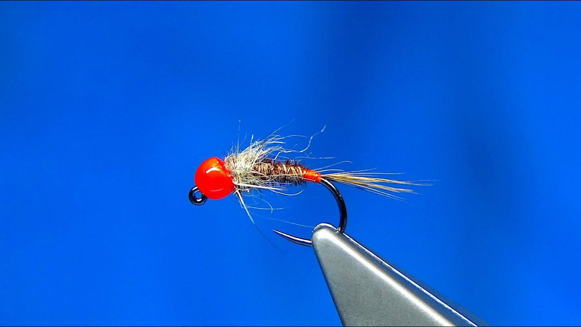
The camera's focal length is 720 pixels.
> Measure longest side of the fly fishing fly at (281,176). Tell me briefly.
Approximately 18 mm.
> Depth reading at the glossy bead at (214,179)? Tell me briefly.
57 mm, roughly.
